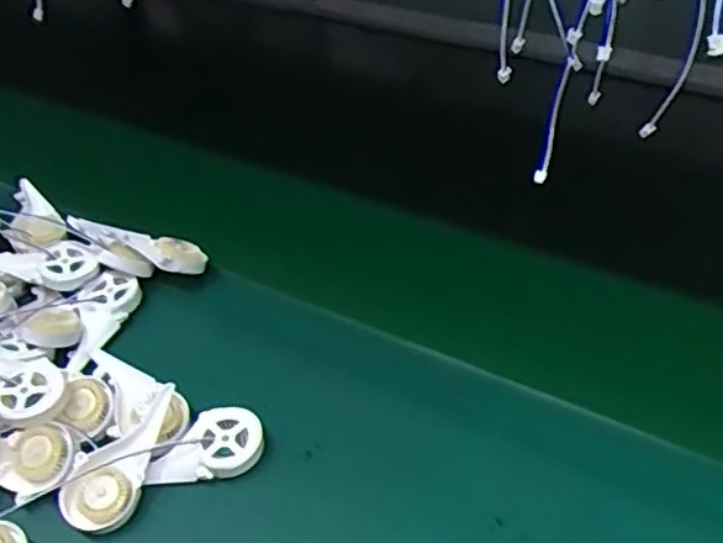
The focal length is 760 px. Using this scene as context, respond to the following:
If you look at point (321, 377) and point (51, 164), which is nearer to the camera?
point (321, 377)

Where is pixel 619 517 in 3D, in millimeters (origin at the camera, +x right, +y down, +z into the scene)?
(146, 139, 431)

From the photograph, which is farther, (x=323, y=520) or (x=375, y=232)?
(x=375, y=232)

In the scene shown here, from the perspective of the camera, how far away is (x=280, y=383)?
52.0cm

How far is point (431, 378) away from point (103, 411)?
0.22 meters

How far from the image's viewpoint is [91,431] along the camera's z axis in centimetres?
49.4

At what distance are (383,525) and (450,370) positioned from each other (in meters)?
0.12

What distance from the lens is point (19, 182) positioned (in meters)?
0.68

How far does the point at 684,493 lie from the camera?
1.443ft

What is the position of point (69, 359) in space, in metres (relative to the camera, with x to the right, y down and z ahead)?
(-0.204, 0.062, 0.535)

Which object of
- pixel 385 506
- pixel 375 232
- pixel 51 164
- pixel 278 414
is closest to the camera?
pixel 385 506

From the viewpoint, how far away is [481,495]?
0.45 m

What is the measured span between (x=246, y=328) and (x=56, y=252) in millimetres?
160

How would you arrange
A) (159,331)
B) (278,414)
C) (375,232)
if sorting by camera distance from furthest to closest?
1. (375,232)
2. (159,331)
3. (278,414)

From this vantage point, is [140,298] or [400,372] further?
[140,298]

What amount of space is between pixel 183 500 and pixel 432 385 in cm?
17.2

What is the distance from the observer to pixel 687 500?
1.428ft

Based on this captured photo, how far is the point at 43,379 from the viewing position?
491 mm

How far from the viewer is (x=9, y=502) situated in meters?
0.46

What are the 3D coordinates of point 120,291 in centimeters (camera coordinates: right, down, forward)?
(-18.0, 1.5, 57.1)

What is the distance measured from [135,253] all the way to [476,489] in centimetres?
31.0

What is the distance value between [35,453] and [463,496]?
262mm

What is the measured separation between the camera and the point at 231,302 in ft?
1.89
